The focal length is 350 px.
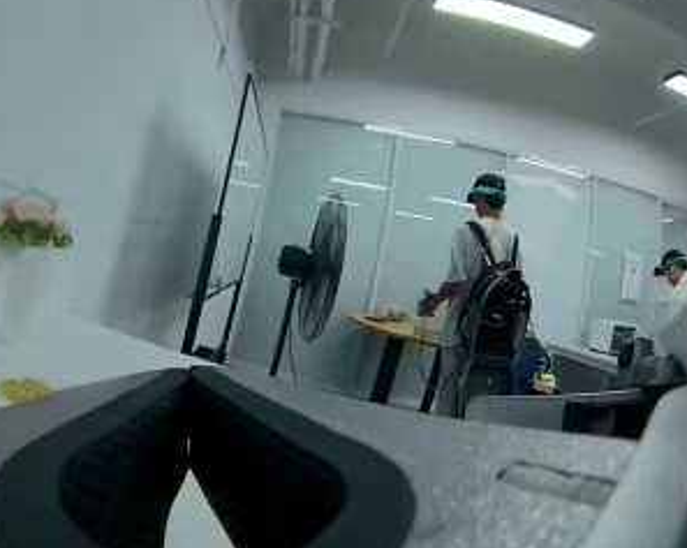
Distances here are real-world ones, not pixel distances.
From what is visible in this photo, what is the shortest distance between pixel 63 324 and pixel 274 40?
3.361m

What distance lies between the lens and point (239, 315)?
3092 millimetres

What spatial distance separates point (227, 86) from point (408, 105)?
194.8cm

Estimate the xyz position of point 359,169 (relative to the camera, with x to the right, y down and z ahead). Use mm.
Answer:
(178, -928, 3215)

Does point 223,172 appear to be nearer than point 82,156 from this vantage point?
No

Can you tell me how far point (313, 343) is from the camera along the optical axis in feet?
10.591

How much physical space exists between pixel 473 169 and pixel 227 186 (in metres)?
2.828

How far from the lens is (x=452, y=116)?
11.003 ft

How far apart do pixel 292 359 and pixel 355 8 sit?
335.1 cm

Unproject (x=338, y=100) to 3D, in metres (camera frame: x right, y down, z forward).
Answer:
(0.040, -1.609, 3.144)

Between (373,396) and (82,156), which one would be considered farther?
(373,396)

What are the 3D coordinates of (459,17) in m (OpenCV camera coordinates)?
(1.289, -2.287, 2.945)

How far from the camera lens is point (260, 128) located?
1.727m

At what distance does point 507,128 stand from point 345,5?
1996 millimetres

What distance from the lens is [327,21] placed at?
212.6cm

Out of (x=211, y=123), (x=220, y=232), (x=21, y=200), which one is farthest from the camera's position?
(x=211, y=123)

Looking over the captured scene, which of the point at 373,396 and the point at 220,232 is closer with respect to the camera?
the point at 220,232

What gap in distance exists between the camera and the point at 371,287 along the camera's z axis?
3.284 m

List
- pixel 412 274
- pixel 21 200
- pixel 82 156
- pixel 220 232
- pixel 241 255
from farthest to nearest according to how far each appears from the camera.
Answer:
pixel 412 274 > pixel 241 255 > pixel 220 232 > pixel 82 156 > pixel 21 200

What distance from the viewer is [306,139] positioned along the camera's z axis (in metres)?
3.113

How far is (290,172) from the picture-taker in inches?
122.10

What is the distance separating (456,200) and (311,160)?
55.09 inches

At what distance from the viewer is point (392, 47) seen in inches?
114.07
